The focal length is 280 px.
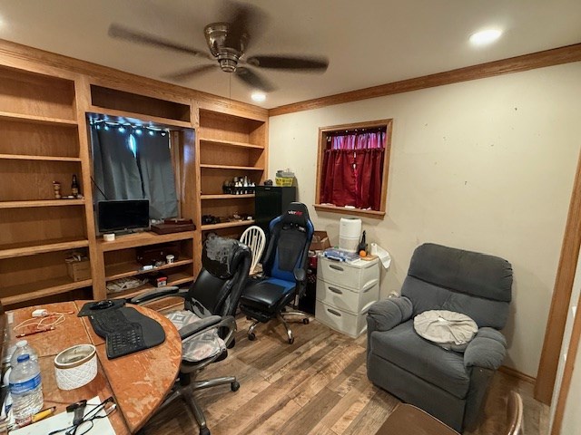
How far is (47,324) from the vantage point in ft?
4.99

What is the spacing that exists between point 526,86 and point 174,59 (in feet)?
9.35

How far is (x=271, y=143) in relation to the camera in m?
4.14

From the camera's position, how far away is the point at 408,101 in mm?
2777

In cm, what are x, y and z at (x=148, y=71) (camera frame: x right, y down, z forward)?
(-137, -142, 269)

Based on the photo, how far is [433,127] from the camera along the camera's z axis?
2.64m

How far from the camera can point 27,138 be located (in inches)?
101

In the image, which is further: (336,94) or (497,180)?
(336,94)

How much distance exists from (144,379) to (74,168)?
2.60 meters

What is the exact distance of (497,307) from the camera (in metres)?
2.08

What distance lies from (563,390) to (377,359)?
1.02 meters

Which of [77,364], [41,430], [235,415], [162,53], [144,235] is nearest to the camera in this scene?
[41,430]

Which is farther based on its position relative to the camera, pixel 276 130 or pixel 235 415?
pixel 276 130

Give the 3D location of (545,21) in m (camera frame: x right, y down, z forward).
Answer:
(1.51, -1.17, 1.65)

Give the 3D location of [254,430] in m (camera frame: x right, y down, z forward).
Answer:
(-0.23, 1.35, 1.76)

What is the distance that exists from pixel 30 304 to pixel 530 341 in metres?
4.41

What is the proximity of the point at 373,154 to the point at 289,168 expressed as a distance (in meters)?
1.26

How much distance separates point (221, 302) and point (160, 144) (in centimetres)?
236

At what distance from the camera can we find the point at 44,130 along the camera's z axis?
2.63m

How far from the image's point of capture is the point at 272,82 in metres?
2.84

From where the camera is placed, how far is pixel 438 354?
1.84m

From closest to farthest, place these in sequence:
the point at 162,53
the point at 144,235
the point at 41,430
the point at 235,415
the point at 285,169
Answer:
1. the point at 41,430
2. the point at 235,415
3. the point at 162,53
4. the point at 144,235
5. the point at 285,169

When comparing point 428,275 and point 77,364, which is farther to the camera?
point 428,275
